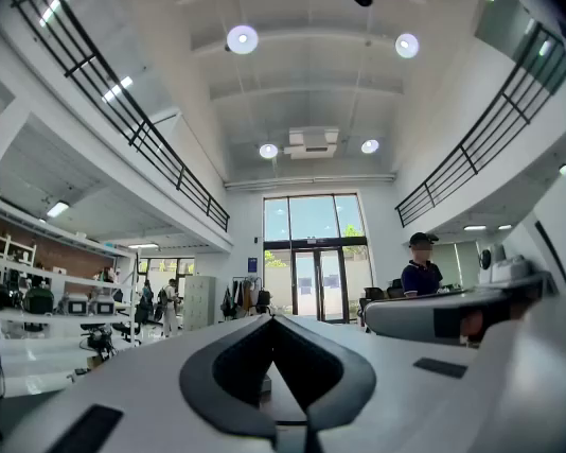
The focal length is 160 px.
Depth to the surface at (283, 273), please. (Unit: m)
5.30
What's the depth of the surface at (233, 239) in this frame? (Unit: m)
5.52
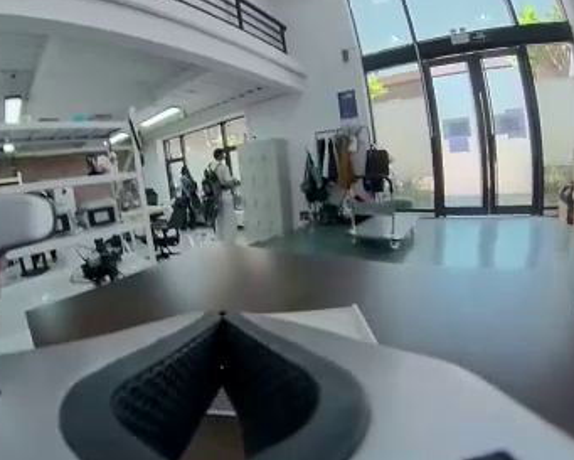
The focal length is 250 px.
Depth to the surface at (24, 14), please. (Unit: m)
0.77
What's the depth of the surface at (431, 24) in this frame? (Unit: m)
3.31
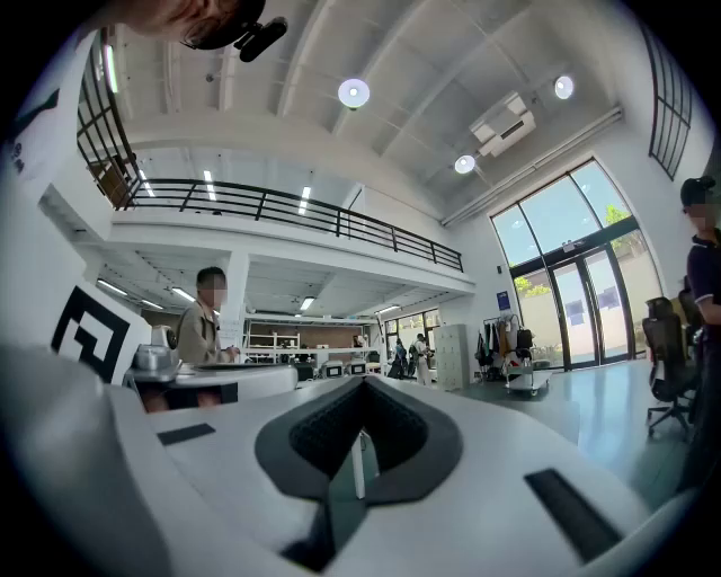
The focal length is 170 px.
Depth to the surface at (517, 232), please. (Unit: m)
3.74
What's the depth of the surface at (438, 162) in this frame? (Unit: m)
4.25
